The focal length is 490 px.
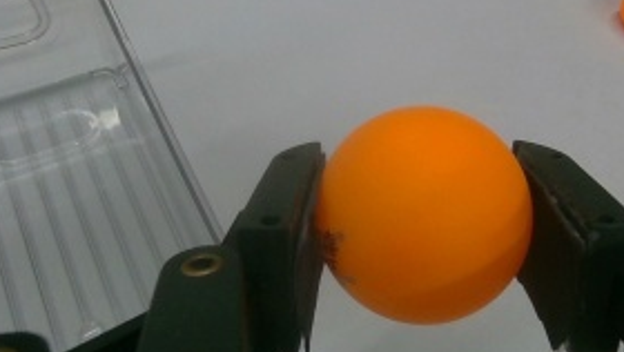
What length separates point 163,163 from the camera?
231 millimetres

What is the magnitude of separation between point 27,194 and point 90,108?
48mm

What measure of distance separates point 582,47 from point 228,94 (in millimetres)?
229

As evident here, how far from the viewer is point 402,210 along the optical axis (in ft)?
0.210

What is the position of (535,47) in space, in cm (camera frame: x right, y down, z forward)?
(14.4, -8.2, 29.3)

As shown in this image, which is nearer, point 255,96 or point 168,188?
point 168,188

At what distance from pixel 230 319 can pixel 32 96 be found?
0.221 metres

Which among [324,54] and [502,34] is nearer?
[324,54]

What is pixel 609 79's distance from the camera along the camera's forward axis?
0.936 ft

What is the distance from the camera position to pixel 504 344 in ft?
0.658

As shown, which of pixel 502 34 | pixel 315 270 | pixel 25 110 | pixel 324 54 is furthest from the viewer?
pixel 502 34

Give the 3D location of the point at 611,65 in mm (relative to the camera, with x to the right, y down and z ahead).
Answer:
(196, -72, 292)

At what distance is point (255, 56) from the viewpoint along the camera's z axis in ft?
0.876

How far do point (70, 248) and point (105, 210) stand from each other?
20mm

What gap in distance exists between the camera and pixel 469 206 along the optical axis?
63 mm

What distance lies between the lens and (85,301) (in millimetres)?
198

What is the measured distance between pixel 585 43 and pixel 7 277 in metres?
0.338

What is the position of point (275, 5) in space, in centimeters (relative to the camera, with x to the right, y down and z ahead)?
(-2.1, -10.2, 28.8)

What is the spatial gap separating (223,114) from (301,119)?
3.9cm

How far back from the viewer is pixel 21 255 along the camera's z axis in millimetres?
205

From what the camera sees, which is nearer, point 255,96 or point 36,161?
point 36,161

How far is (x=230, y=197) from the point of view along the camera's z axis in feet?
0.737

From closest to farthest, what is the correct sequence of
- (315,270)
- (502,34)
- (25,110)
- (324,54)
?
(315,270)
(25,110)
(324,54)
(502,34)
